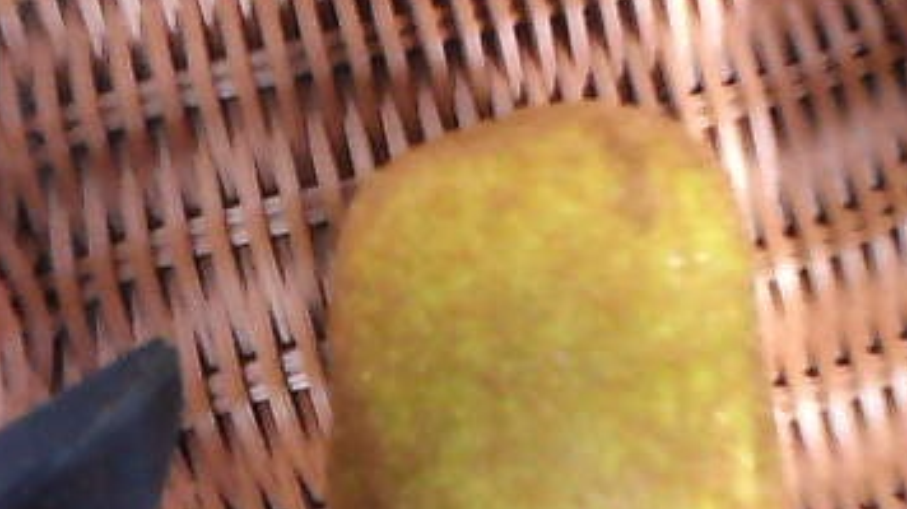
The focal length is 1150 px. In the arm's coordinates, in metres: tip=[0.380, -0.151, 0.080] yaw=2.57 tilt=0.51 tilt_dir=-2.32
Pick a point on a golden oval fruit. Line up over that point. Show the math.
Golden oval fruit: at (554, 405)
Spot straight below the gripper: (566, 365)
Offset right in the image ≈ -0.001 m
Offset up in the image ≈ -0.003 m
Image right, in the arm's axes = (cos(yaw), sin(yaw)) = (cos(2.57), sin(2.57)) = (-0.841, 0.541)
Image up, in the arm's axes = (-sin(yaw), cos(yaw)) = (-0.541, -0.841)
Move = offset right · image right + offset up · image up = -0.001 · (-0.841, 0.541) + (-0.003) · (-0.541, -0.841) = (0.002, 0.002) m
Goal = tip + move = (0.380, -0.151) + (0.002, 0.002) = (0.382, -0.149) m
Distance to move = √(0.002² + 0.002²) = 0.003 m
Lined up before moving (within 0.02 m)? 0.003 < 0.02, so yes
